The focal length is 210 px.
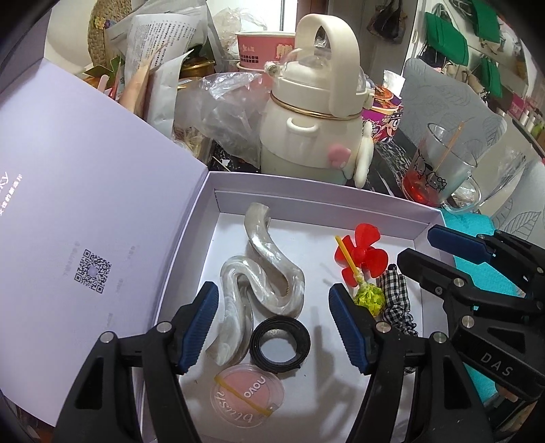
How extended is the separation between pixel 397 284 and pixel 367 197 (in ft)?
0.258

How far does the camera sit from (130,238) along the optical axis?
0.104 meters

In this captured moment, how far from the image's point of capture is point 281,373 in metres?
0.135

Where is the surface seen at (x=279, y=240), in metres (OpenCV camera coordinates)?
(0.008, 0.009, 0.194)

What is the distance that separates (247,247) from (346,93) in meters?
0.151

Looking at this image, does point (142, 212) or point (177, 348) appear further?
point (142, 212)

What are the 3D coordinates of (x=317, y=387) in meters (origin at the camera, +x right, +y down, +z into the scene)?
(0.037, 0.124, 0.128)

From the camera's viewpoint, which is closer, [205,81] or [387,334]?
[387,334]

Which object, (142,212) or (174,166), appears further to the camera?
(174,166)

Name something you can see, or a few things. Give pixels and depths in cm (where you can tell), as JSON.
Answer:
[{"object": "green lollipop", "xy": [369, 296], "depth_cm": 14.5}, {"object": "round pink blush compact", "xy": [246, 395], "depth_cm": 11.5}, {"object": "cream kettle-shaped bottle", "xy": [313, 112], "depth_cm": 13.3}, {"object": "black tape ring", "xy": [279, 344]}, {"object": "red hair clip", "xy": [362, 254], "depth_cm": 16.0}, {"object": "box lid", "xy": [78, 211]}]

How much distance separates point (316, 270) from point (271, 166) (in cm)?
10.2

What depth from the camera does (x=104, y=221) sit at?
92 mm

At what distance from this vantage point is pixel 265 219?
173 millimetres

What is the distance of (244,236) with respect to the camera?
0.194 m

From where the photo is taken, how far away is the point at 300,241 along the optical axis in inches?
7.61

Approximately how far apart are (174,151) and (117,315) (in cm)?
12.1

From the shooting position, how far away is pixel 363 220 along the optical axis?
0.184 metres

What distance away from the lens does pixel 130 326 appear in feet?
0.292
